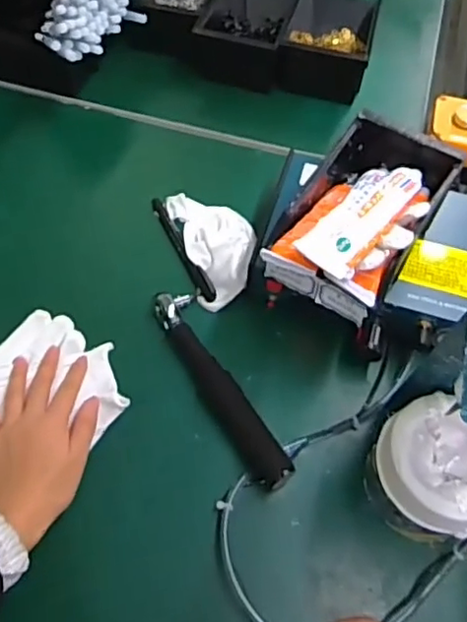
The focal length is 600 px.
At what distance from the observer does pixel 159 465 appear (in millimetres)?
515

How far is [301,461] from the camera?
0.521 metres

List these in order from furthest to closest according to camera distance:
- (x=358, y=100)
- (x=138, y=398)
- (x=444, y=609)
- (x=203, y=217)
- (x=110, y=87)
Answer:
1. (x=358, y=100)
2. (x=110, y=87)
3. (x=203, y=217)
4. (x=138, y=398)
5. (x=444, y=609)

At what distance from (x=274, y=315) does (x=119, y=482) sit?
20.8cm

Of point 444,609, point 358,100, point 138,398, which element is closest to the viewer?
point 444,609

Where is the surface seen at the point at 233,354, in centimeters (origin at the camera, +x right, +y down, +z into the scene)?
(-0.1, 3.9, 56.2)

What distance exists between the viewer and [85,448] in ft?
1.637

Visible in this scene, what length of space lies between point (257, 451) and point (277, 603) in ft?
0.356

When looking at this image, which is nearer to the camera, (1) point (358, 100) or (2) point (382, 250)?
(2) point (382, 250)

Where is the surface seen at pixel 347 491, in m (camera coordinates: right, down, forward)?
(0.092, 0.145, 0.512)

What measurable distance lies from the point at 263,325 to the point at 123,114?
328mm

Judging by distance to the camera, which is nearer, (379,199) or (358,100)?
(379,199)

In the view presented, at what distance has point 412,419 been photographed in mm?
448

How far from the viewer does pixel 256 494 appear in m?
0.503

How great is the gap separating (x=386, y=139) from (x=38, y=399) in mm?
389

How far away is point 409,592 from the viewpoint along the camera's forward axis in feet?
1.565

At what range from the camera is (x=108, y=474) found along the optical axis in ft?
1.649

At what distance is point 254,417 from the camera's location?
0.521 meters

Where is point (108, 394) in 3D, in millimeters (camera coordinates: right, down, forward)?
(-108, 71, 524)

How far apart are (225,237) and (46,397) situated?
230 mm

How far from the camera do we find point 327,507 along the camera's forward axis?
1.664ft

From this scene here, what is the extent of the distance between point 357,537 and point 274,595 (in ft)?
0.258

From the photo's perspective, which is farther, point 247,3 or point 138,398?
point 247,3
